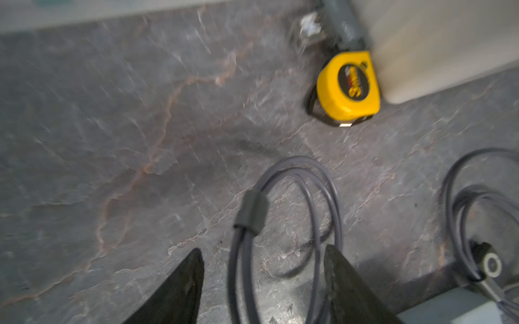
[request] To pick up the tape measure at (345, 90), how wide is it across? Use centimetres. No need to be exact. Leave out the unit.
[reply] 6
[request] How far is the tape measure at (345, 90) from where the picture was taken? Use centimetres. No need to be exact. Leave out the unit.
[reply] 16
